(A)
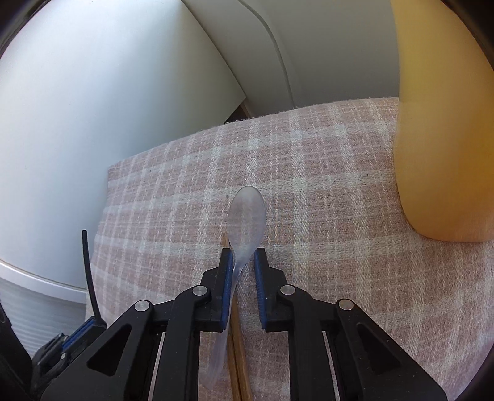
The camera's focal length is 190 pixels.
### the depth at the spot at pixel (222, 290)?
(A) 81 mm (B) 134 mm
A

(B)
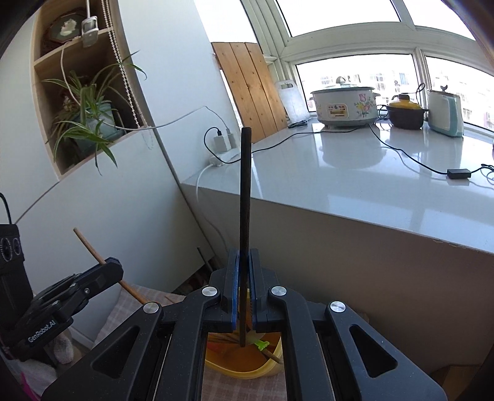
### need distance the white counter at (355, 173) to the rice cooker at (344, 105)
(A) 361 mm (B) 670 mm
A

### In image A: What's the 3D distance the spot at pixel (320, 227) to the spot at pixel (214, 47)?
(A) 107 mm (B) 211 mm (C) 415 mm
C

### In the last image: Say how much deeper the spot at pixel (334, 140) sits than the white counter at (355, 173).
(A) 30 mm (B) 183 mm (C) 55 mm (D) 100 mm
B

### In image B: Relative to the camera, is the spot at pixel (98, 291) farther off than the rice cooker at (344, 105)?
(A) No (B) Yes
A

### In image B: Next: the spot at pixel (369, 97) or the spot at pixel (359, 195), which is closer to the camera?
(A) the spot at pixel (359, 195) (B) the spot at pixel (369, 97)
A

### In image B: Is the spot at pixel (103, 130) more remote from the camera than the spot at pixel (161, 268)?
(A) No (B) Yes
A

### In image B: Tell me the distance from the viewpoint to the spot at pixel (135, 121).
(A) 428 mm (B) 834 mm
A

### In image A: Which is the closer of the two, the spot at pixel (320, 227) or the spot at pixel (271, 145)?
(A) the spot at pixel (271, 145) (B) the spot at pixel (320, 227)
B

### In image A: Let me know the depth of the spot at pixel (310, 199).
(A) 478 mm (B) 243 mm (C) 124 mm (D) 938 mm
C

